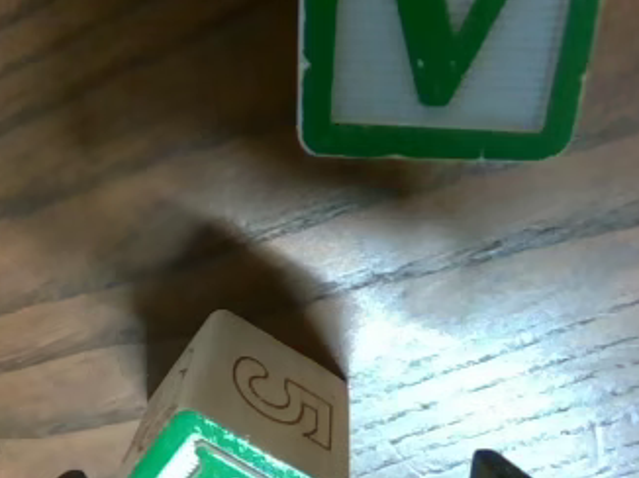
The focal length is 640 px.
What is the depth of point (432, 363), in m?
0.117
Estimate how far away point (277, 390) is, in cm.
10.5
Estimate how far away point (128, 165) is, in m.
0.107
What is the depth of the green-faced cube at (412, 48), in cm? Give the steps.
Real span ≈ 2.9 cm
Edges: (300, 48), (590, 48)
Apparent span = 590 - 300 = 290 px
Distance = focal length · real span / apparent span = 640 · 2.9 / 290 = 6.4 cm
